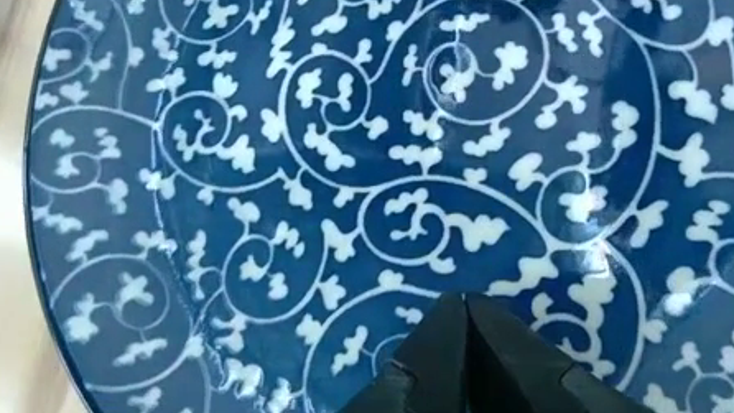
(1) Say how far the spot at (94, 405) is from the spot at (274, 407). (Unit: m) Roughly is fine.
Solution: 0.04 m
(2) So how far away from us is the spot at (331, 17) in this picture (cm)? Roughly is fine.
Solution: 14 cm
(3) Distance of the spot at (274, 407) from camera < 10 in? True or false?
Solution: True
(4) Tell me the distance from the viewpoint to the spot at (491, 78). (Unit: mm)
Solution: 118 mm
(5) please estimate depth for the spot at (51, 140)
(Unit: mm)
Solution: 138 mm
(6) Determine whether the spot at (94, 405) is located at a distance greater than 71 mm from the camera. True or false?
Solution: True
